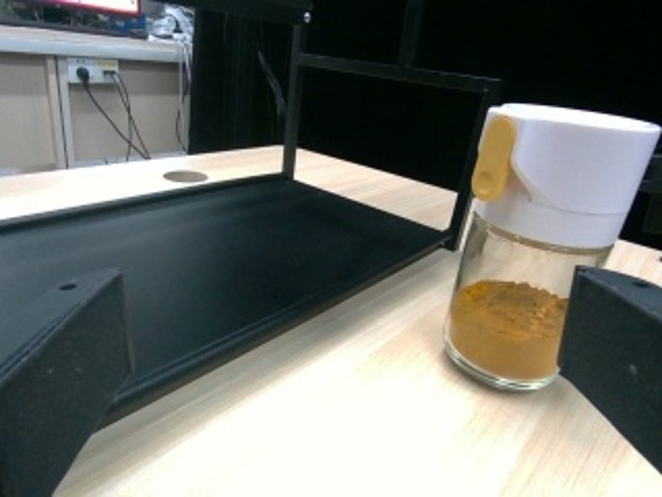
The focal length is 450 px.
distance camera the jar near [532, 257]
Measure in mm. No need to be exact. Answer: 194 millimeters
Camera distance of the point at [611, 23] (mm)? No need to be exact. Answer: 950 millimeters
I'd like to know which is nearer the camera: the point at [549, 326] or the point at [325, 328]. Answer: The point at [549, 326]
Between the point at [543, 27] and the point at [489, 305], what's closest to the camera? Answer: The point at [489, 305]
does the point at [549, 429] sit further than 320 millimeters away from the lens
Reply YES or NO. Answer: NO
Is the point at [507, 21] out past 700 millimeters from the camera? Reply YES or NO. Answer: YES
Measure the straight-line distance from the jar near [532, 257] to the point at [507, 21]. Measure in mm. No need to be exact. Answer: 1077 millimeters
